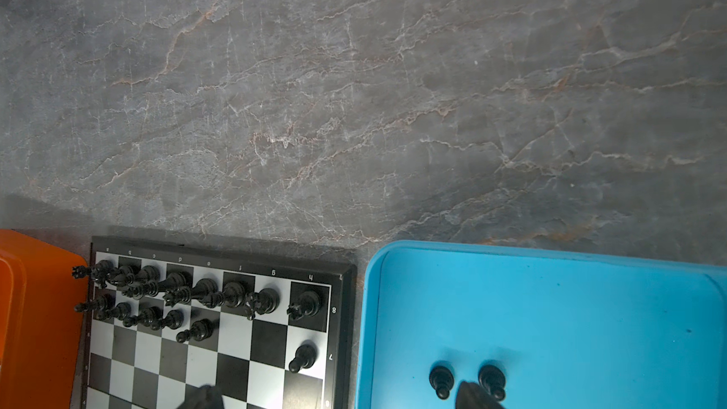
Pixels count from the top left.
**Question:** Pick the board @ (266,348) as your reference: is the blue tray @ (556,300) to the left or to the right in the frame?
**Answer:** Right

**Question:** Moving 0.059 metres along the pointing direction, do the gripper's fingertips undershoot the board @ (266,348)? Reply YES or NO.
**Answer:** YES

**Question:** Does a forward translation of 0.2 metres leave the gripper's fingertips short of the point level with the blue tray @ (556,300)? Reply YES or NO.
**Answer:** NO

